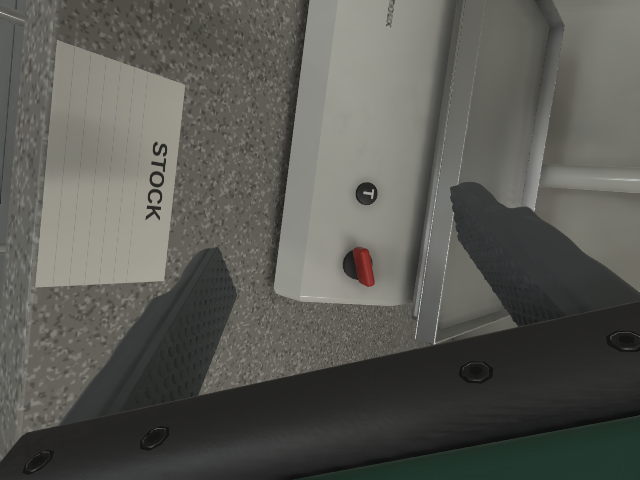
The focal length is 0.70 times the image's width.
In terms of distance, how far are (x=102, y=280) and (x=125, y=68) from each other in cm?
12.2

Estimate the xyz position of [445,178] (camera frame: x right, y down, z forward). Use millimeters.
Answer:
(97, -48, 352)

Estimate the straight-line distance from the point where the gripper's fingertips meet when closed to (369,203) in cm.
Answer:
17.5

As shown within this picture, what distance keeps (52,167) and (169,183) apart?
0.07m

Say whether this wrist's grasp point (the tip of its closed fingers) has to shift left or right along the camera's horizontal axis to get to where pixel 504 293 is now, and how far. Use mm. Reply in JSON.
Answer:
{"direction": "right", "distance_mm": 45}

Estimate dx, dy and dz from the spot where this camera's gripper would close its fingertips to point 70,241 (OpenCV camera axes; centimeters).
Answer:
(-14.4, -0.1, 6.2)

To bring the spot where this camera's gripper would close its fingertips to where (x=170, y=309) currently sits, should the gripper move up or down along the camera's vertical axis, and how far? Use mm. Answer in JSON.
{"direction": "down", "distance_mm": 20}

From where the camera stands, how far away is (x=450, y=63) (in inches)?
14.47

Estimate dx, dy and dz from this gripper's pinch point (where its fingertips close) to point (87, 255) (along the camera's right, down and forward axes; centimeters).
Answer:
(-13.9, 0.7, 7.1)

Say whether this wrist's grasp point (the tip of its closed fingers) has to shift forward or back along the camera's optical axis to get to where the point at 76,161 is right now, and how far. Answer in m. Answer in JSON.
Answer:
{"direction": "forward", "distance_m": 0.059}

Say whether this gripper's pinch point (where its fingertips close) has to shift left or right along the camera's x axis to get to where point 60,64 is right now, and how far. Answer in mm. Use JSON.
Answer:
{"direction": "left", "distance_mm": 140}

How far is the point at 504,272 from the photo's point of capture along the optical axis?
0.412ft

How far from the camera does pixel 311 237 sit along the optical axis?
0.34 m

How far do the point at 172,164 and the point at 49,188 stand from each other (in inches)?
2.93

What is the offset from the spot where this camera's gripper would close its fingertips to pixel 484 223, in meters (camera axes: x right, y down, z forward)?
(0.042, -0.006, -0.049)

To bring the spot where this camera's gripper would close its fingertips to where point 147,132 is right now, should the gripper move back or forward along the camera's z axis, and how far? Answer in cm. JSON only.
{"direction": "forward", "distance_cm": 8.8}

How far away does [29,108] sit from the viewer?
24.1 cm

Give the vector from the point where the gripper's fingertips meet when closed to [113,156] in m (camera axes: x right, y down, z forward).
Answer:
(-0.125, -0.049, 0.074)

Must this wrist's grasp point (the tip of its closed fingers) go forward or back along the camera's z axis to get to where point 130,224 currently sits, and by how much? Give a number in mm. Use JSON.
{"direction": "forward", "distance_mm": 88}

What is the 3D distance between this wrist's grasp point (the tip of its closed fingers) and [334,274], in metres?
0.17
